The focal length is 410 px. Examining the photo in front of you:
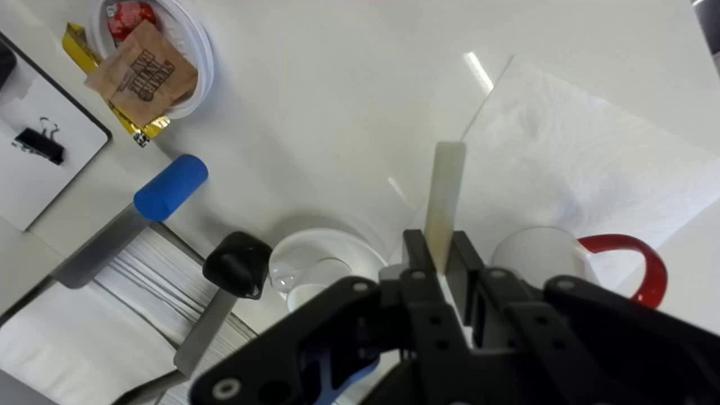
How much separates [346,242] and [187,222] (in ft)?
0.555

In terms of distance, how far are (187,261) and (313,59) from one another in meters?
0.254

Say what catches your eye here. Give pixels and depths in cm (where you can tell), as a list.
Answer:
- white spoon (448, 185): 14.8 cm
- teacup (304, 293)

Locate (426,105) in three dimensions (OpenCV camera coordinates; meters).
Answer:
(0.046, -0.072, 0.298)

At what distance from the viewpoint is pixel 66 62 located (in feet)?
1.105

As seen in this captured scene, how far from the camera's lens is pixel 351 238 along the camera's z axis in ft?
1.187

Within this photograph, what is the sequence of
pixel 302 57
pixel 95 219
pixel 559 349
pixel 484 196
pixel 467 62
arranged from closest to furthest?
pixel 559 349, pixel 467 62, pixel 302 57, pixel 484 196, pixel 95 219

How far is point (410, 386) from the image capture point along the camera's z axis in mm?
85

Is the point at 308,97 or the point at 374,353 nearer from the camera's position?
the point at 374,353

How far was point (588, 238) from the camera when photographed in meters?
0.312

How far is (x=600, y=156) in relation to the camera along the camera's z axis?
0.954 feet

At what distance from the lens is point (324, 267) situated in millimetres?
366

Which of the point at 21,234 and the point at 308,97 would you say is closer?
the point at 308,97

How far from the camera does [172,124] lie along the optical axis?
0.351 metres

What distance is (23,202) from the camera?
1.422 ft

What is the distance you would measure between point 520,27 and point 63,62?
1.155 ft

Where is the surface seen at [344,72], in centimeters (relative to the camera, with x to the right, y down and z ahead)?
(-1.3, -9.6, 29.7)

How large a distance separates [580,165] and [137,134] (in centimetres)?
33.2
